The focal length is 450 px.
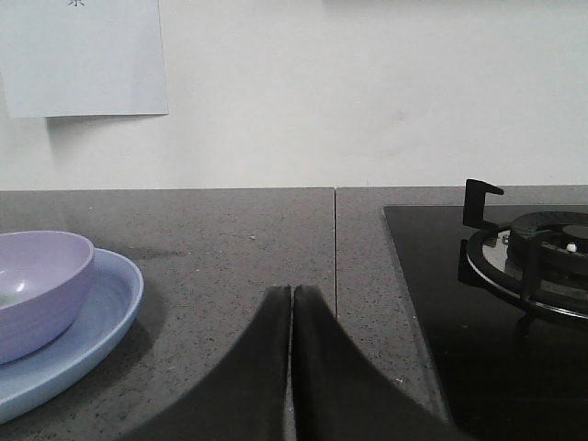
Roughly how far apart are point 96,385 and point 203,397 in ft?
0.825

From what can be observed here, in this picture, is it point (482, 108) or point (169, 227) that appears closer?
point (169, 227)

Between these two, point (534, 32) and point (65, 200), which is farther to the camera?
point (65, 200)

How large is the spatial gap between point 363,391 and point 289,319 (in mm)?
29

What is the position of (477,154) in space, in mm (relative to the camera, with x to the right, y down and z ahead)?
(266, -77, 666)

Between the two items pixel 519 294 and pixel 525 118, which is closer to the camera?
pixel 519 294

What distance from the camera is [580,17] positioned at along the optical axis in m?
0.602

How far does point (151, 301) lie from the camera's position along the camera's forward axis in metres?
0.375

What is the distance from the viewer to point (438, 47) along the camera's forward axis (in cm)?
62.1

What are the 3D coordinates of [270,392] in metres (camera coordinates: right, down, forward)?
(-0.004, 0.028, 0.070)

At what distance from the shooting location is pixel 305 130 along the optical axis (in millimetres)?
670

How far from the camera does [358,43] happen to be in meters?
0.626

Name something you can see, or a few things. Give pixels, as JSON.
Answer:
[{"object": "black glass hob", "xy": [432, 303]}]

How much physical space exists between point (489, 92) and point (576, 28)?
13.2 centimetres

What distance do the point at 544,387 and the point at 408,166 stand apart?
1.471 feet

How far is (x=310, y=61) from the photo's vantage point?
0.637 meters

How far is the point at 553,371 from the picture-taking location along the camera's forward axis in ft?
0.898

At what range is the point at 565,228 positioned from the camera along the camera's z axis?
0.427m
